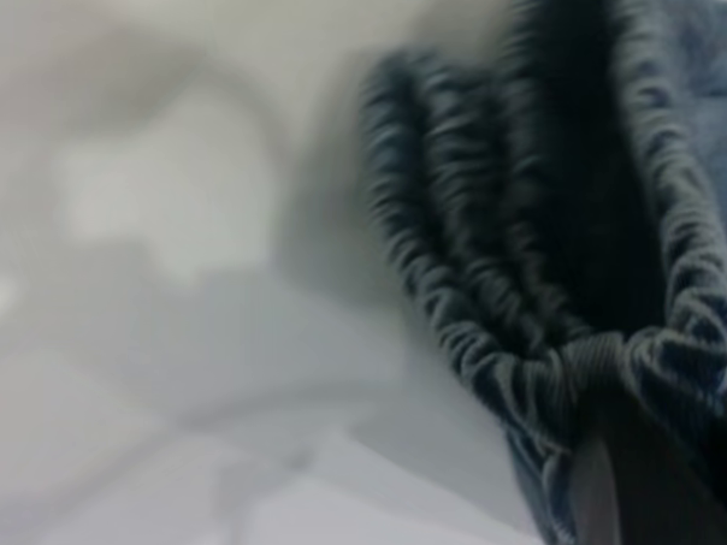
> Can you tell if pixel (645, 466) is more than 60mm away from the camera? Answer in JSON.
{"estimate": true}
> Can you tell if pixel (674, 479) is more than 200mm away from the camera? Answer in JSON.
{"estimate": false}
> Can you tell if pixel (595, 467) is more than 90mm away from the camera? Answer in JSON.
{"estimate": true}
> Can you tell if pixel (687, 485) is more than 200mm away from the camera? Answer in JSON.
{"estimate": false}
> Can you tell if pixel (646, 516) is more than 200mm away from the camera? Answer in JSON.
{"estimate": false}
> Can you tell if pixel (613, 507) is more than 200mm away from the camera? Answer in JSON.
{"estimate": false}
